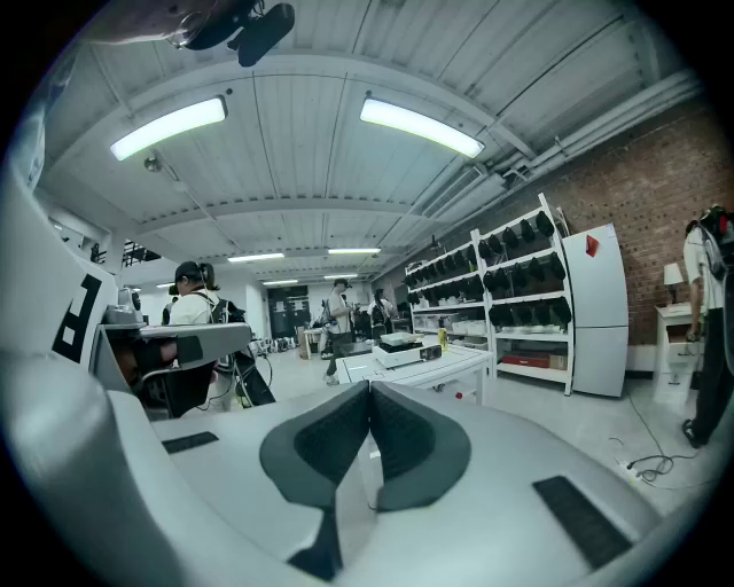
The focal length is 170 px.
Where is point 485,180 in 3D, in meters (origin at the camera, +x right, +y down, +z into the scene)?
(1.625, -1.602, 1.891)

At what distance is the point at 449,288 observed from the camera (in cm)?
277.1

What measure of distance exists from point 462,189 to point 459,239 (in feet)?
4.189

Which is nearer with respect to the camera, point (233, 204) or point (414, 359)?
point (414, 359)

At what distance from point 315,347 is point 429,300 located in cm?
394.1

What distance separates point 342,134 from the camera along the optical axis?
1.478m

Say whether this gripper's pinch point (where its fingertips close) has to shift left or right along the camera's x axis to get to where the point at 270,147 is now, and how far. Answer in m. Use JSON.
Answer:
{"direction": "left", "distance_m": 1.117}

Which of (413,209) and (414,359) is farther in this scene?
(413,209)

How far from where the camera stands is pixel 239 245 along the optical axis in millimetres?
3571

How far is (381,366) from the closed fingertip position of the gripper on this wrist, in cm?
91.5

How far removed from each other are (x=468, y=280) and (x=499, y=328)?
0.825 metres

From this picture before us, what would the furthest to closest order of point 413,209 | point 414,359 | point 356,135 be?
point 413,209 → point 356,135 → point 414,359

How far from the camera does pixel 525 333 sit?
1.634 metres

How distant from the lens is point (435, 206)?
2.757m

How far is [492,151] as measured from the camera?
5.354 feet

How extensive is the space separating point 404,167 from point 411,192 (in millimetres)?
607

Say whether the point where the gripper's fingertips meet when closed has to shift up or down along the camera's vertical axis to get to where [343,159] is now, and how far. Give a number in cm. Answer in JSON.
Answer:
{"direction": "up", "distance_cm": 177.2}

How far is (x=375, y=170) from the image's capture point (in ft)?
6.921

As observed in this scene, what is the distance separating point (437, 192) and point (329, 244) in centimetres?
301.2

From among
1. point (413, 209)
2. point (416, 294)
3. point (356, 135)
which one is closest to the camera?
point (356, 135)

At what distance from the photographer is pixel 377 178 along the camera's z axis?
7.457 ft

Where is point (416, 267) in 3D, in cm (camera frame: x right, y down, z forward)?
(106.9, -61.1, 381.5)

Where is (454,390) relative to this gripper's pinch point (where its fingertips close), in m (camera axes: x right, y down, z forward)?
(0.499, 0.503, 0.761)

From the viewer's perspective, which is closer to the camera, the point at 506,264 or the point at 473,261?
the point at 506,264

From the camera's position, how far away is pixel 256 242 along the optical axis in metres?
3.667

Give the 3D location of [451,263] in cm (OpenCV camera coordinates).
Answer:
(132.8, -51.4, 263.9)

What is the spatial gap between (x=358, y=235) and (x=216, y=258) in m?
3.959
